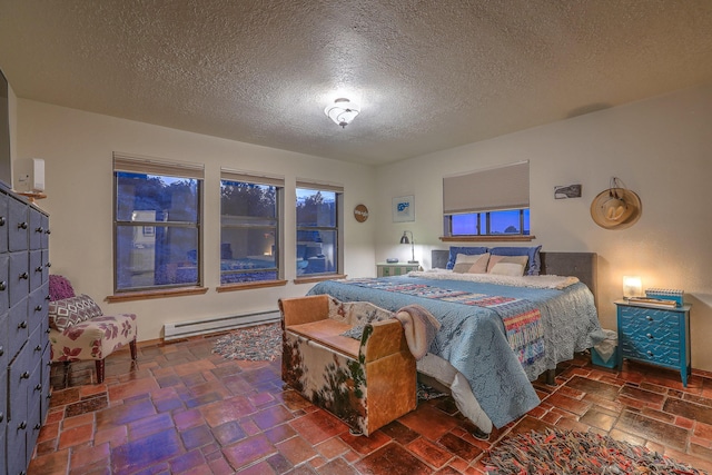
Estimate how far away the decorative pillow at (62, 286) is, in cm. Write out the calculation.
Opposite edges: (48, 294), (75, 294)
Actual size ≈ 24.5 cm
Size in pixels = 75 − 48 = 27 px
Focal length ≈ 340 px
Depth = focal length × actual size / size in pixels = 340 × 24.5 / 27 = 308.5 cm
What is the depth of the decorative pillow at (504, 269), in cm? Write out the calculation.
Opposite edges: (489, 271), (523, 273)
Actual size ≈ 37.5 cm
Size in pixels = √((523 − 489)² + (273 − 271)²) = 34 px
Depth = focal length × actual size / size in pixels = 340 × 37.5 / 34 = 375.0 cm
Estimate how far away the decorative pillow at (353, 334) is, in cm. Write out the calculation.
Opposite edges: (342, 334), (363, 334)
Actual size ≈ 15.0 cm
Size in pixels = 363 − 342 = 21 px
Depth = focal length × actual size / size in pixels = 340 × 15.0 / 21 = 242.9 cm
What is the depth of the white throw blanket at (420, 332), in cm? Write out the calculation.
Opposite edges: (404, 306), (426, 355)
Actual size ≈ 33.6 cm
Size in pixels = √((426 − 404)² + (355 − 306)²) = 54 px
Depth = focal length × actual size / size in pixels = 340 × 33.6 / 54 = 211.6 cm
